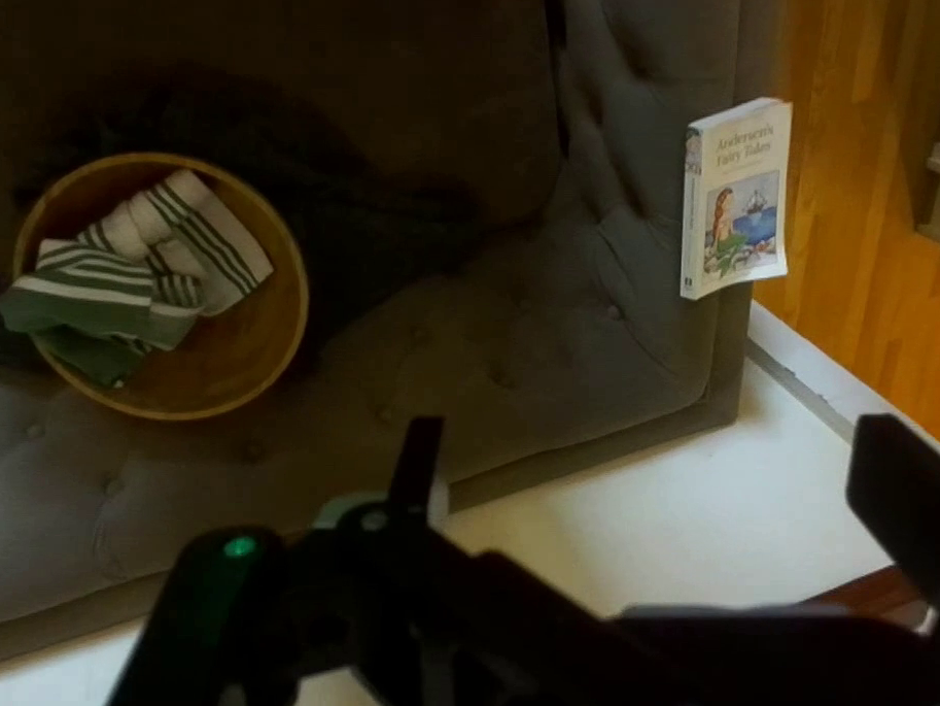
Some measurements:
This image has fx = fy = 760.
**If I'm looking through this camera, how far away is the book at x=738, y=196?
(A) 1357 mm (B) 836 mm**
B

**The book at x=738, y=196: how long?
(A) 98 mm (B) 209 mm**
B

